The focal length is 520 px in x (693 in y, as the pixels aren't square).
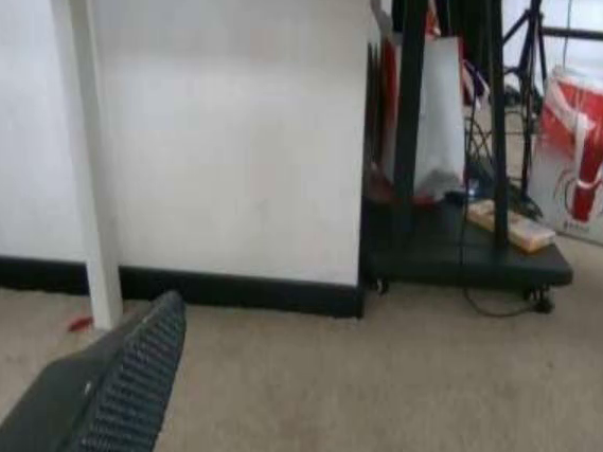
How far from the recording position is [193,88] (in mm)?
882

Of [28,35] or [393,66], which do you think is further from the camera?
[393,66]

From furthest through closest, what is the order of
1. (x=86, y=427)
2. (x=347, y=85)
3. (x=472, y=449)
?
(x=347, y=85) > (x=472, y=449) > (x=86, y=427)

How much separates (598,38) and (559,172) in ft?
5.36

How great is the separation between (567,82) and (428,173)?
1.582 feet

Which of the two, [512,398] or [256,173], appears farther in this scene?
[256,173]

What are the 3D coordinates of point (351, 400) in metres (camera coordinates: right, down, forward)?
(0.077, 0.198, 0.772)

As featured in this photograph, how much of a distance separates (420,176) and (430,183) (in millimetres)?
46

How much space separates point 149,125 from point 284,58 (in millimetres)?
246

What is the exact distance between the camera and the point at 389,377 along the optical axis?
0.82 meters

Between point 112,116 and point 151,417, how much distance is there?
86.9 centimetres

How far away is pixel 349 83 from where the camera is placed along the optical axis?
85.1cm

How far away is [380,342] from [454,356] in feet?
0.42

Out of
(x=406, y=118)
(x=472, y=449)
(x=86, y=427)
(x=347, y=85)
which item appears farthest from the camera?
(x=406, y=118)

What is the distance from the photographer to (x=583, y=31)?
2.50 meters

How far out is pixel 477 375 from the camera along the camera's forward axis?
82.1 cm

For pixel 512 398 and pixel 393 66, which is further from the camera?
pixel 393 66

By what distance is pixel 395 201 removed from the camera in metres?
1.01

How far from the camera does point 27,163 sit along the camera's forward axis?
954 millimetres

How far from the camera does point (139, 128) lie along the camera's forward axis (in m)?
0.91

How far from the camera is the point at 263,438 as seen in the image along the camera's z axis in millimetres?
707

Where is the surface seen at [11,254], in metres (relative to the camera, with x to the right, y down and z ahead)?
(-0.532, 0.041, 1.007)

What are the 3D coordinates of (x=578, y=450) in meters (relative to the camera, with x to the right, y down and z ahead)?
(0.390, 0.238, 0.687)
